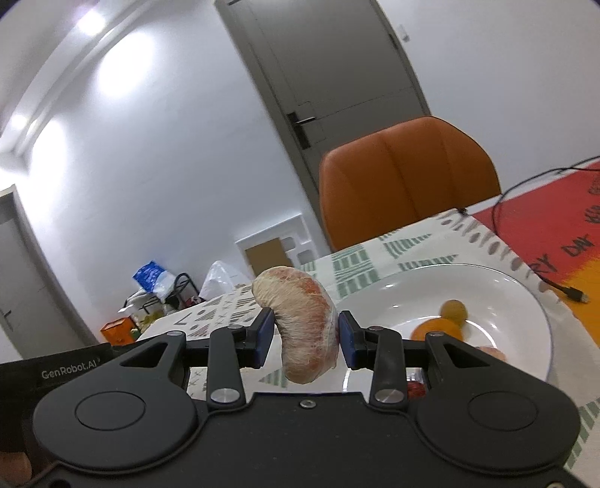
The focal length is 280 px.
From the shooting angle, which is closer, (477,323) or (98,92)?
(477,323)

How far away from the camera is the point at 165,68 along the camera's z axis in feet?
4.463

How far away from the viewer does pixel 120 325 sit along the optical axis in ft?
6.456

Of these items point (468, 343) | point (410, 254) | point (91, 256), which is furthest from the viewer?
point (91, 256)

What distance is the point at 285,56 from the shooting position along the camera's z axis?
4.403 feet

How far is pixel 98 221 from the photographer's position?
69.63 inches

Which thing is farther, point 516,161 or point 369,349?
point 516,161

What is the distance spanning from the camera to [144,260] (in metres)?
1.872

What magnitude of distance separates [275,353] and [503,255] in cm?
27.5

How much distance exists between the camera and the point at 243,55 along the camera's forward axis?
4.401ft

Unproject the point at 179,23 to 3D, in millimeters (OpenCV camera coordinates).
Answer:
(-845, -1471, 1239)

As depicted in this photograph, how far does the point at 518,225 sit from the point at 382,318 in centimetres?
25.1

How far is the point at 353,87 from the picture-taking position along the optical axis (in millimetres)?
1398

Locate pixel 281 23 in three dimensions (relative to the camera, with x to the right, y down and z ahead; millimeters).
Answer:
(-162, -1331, 1257)

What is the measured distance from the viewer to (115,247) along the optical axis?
1847mm

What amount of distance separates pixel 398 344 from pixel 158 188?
1938 millimetres

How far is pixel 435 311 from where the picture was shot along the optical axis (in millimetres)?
239

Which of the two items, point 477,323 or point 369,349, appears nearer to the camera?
point 369,349

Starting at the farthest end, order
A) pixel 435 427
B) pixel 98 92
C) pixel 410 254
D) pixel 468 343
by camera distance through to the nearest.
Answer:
pixel 98 92 > pixel 410 254 > pixel 468 343 > pixel 435 427

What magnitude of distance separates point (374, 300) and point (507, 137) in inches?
39.82

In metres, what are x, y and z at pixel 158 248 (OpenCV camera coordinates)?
(-1.092, 0.001, 1.831)

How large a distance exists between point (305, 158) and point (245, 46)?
0.811 metres

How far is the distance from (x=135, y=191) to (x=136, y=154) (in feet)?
0.869
